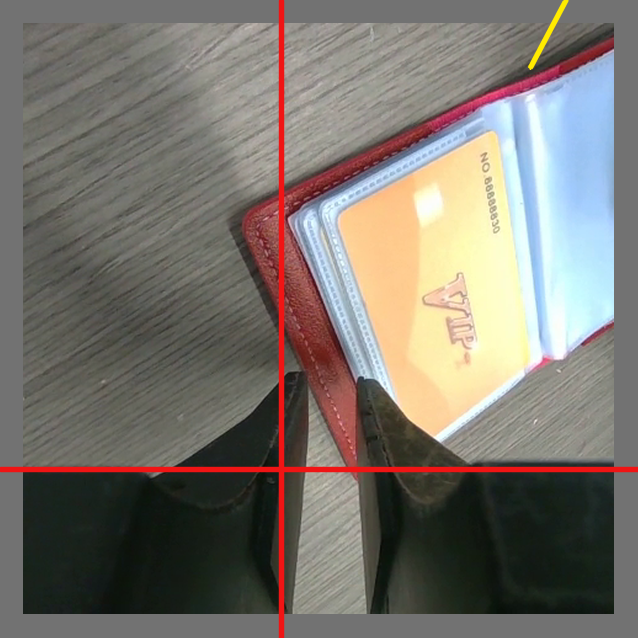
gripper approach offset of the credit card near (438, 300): 0.02 meters
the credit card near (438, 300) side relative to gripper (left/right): right
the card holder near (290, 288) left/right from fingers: left by 0.01 meters
